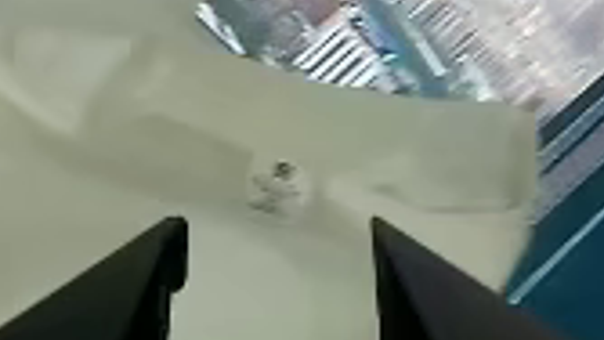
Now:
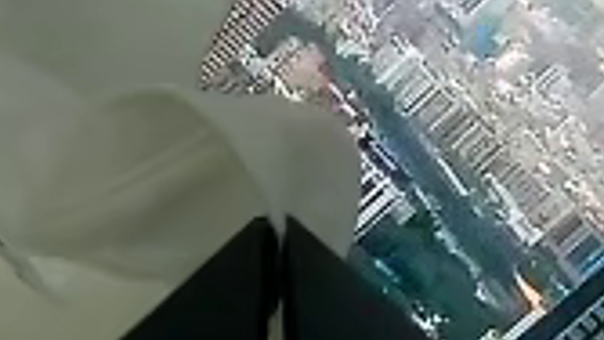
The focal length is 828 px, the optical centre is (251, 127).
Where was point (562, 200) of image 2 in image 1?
[527, 81]
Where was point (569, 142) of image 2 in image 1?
[535, 31]
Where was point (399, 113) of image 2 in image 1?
[385, 1]
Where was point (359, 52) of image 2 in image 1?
out of view
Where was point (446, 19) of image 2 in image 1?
out of view
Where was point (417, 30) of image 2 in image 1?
out of view
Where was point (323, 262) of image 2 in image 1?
on the gripper
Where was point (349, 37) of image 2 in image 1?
out of view
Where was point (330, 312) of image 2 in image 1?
on the gripper
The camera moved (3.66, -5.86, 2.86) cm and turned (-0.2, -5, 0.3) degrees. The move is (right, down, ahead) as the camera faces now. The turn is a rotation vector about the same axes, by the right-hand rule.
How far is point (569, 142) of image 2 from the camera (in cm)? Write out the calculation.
Match in image 1: (535, 31)
Lens distortion: small
Without the rotation = (535, 31) rotated by (0.2, 5, -0.3) degrees = (618, 23)
Disparity in y = 23 − 142 = -119 px
Pixels from centre = 23 − 127 = -104 px
Depth = (focal length × move down − pixels from centre × move ahead) ÷ disparity = (828 × (-5.86) − (-104) × 2.86) ÷ (-119) = (-4852.08 − (-297.44)) ÷ (-119) = -4554.64 ÷ (-119) = 38.3 cm
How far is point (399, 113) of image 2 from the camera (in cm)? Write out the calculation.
Match in image 1: (385, 1)
Lens distortion: small
Without the rotation = (385, 1) rotated by (0.2, 5, -0.3) degrees = (460, -5)
Disparity in y = -5 − 113 = -118 px
Pixels from centre = -5 − 127 = -132 px
Depth = (focal length × move down − pixels from centre × move ahead) ÷ disparity = (828 × (-5.86) − (-132) × 2.86) ÷ (-118) = (-4852.08 − (-377.52)) ÷ (-118) = -4474.56 ÷ (-118) = 37.9 cm
